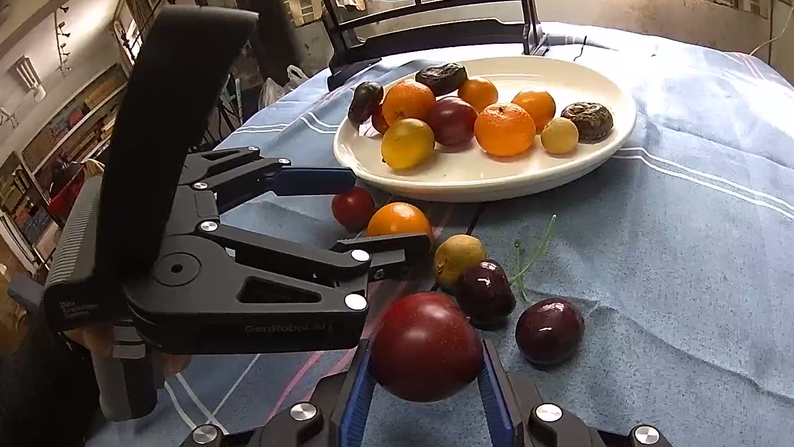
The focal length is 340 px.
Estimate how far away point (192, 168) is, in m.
0.133
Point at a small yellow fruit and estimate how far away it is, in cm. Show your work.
Position in the image: (459, 252)
Edge pixels: (435, 276), (476, 239)
Size in pixels = sqrt((476 - 435)^2 + (276 - 239)^2) = 55 px
True size: about 2.7 cm
Depth = focal length * true size / size in pixels = 340 * 2.7 / 55 = 16.7 cm
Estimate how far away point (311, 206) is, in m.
0.262
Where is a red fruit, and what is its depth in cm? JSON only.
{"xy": [426, 351], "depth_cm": 10.0}
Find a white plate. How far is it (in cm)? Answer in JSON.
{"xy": [457, 185], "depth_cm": 17.9}
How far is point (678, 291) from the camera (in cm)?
13.7
